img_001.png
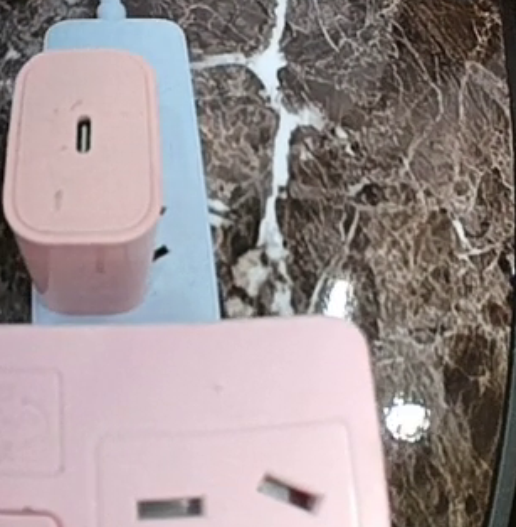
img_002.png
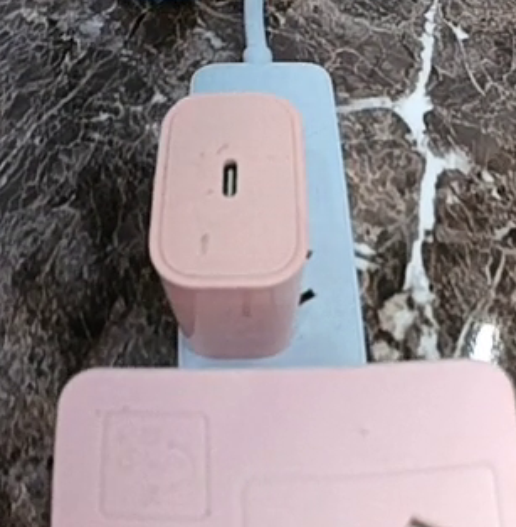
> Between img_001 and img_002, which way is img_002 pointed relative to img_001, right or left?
left
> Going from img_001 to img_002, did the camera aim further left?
yes
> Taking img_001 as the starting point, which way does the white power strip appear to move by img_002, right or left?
right
